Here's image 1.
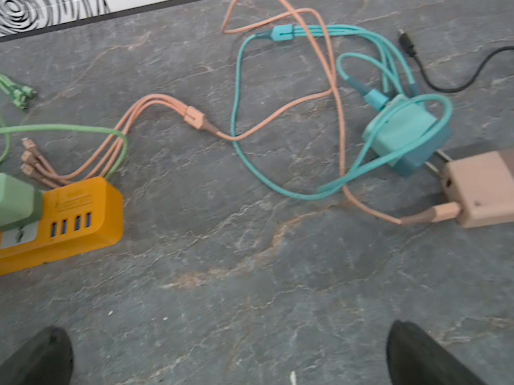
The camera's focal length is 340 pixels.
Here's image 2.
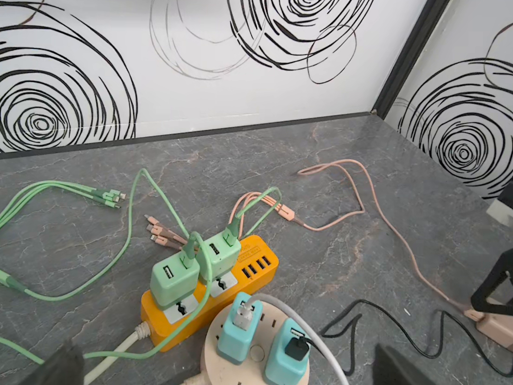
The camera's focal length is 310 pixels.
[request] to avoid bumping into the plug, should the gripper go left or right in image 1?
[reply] Left
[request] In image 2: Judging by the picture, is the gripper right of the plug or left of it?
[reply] Right
